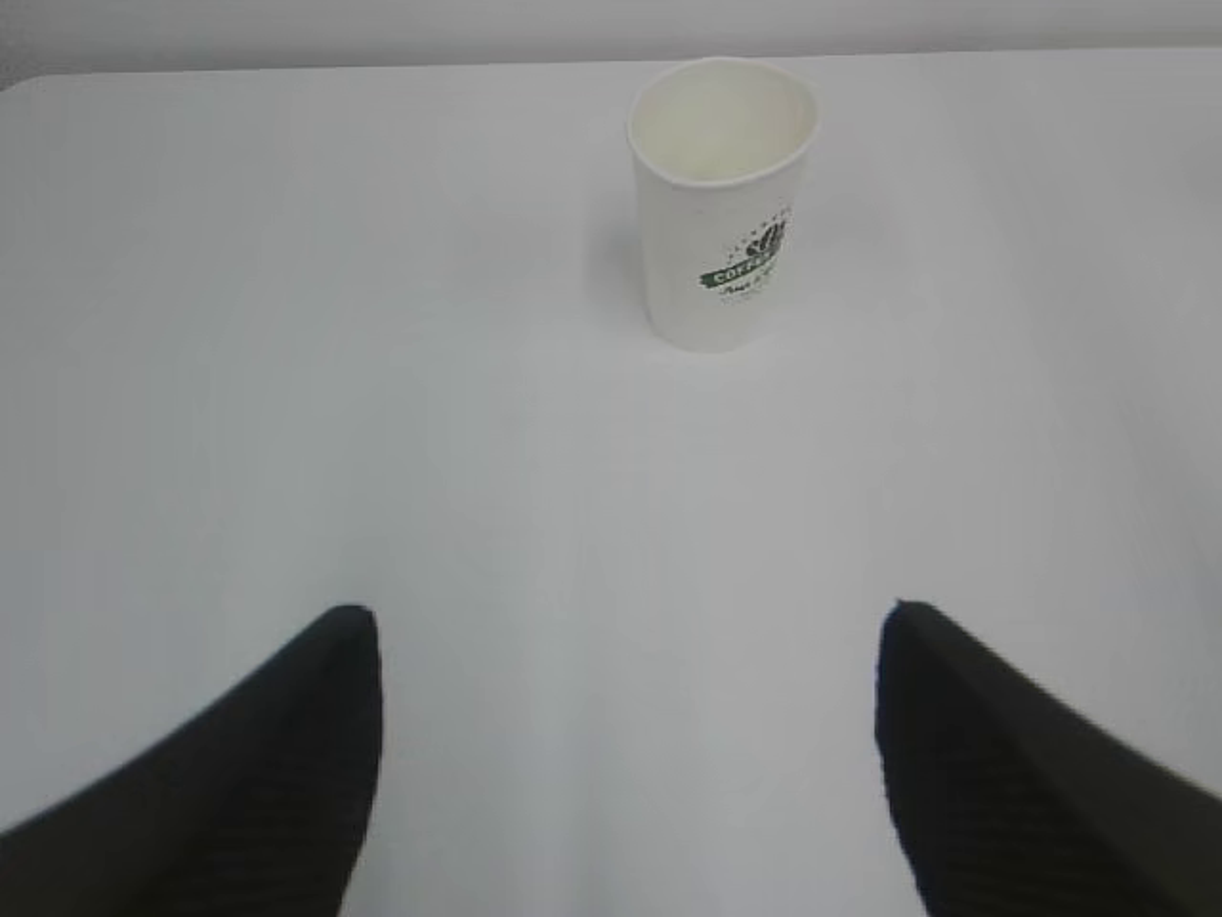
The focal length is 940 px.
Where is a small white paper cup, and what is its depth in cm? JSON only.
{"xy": [722, 201], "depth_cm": 37.9}
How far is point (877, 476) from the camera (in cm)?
42.3
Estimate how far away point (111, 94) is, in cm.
61.5
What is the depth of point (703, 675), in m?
0.365
